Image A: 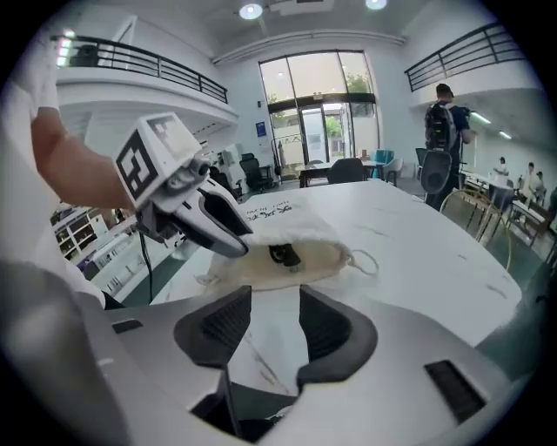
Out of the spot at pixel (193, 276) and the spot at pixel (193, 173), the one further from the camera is the spot at pixel (193, 276).
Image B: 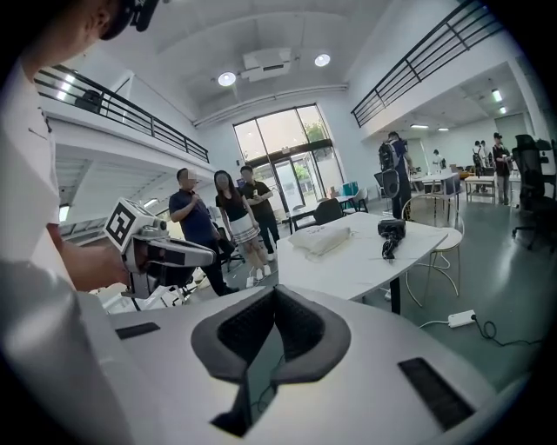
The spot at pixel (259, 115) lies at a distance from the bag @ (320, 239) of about 5.86 m.
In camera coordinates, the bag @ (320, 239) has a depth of 0.60 m.
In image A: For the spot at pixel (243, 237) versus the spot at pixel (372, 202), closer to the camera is the spot at pixel (243, 237).
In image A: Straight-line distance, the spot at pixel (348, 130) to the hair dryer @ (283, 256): 4.96 m.
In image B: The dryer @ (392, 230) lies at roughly 0.44 m from the camera.
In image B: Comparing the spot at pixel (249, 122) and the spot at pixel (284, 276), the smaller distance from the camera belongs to the spot at pixel (284, 276).
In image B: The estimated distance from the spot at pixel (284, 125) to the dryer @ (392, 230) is 5.59 m.
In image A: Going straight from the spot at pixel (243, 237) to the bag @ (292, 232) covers 0.07 m.
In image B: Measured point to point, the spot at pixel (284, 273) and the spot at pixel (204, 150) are 5.28 m apart.
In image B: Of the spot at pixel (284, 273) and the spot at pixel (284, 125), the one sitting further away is the spot at pixel (284, 125).
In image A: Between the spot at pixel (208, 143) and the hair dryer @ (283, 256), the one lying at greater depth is the spot at pixel (208, 143).
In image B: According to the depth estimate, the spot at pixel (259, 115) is 4.47 m from the camera.
